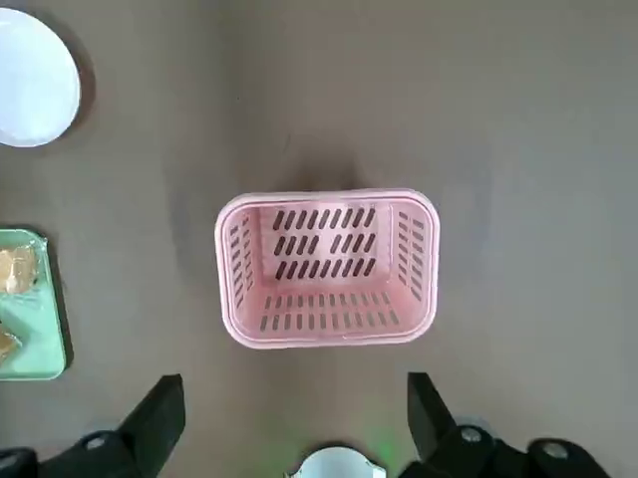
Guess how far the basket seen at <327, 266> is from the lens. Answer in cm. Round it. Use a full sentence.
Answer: Along the camera's viewing axis, the basket seen at <327, 266> is 64 cm out.
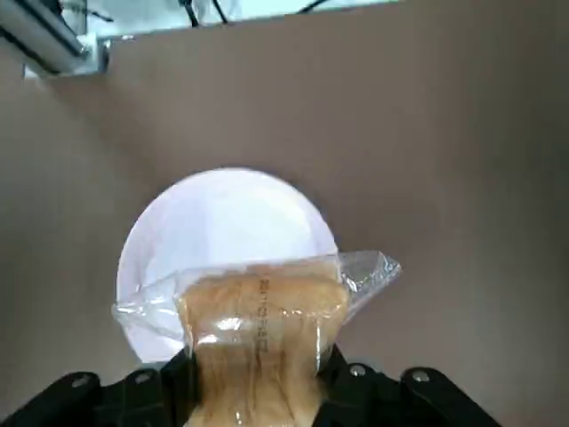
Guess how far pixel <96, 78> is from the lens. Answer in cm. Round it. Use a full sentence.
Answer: Along the camera's viewing axis, pixel <96, 78> is 33 cm out.
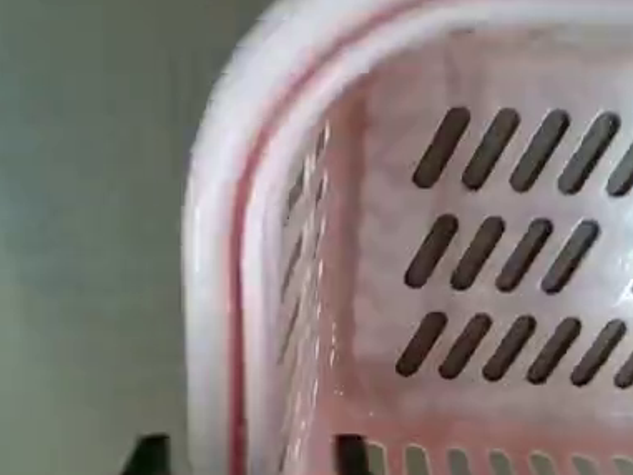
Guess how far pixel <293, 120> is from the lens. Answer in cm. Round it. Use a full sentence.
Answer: Along the camera's viewing axis, pixel <293, 120> is 10 cm out.
